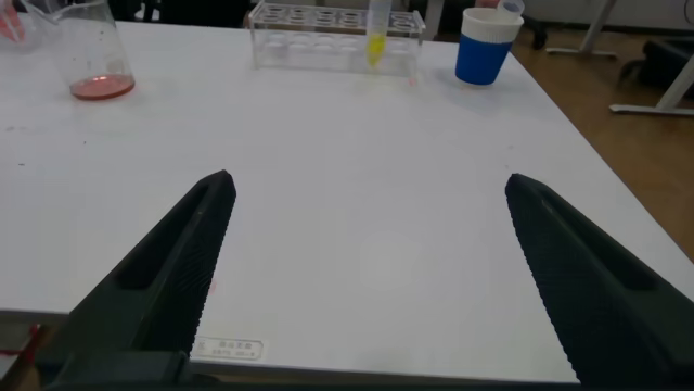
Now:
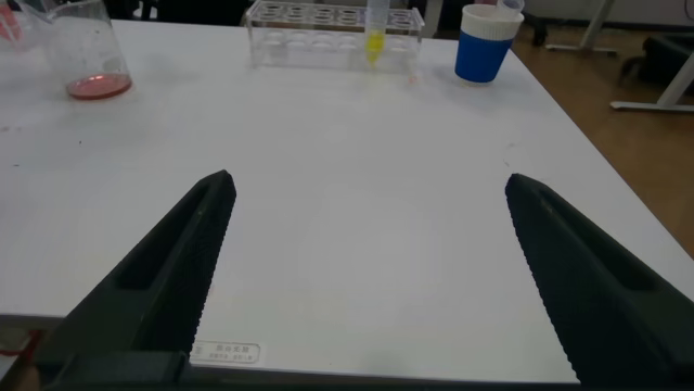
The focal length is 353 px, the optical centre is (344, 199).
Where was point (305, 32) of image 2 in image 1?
[307, 34]
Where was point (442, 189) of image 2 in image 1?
[443, 190]
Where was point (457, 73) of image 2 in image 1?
[457, 75]
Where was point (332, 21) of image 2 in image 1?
[334, 23]
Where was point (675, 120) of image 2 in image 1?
[674, 123]
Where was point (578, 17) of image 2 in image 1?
[578, 21]
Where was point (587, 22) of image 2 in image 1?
[587, 25]
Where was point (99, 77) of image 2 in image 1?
[102, 78]
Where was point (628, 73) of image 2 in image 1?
[627, 76]
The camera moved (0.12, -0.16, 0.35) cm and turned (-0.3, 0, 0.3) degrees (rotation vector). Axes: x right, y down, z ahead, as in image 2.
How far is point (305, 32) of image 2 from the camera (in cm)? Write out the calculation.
Match in image 1: (307, 34)
Lens distortion: small
With the camera's turn undone = (307, 34) rotated by (0.3, 0, -0.3) degrees = (306, 32)
Disparity in x = 306 − 305 = 1 px, too small to triangulate
Depth by eye ≈ 53.8 cm
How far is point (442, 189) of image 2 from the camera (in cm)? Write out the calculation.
Match in image 1: (443, 190)
Lens distortion: small
With the camera's turn undone = (443, 190) rotated by (0.3, 0, -0.3) degrees = (443, 188)
Disparity in x = 443 − 442 = 1 px, too small to triangulate
Depth by eye ≈ 33.7 cm
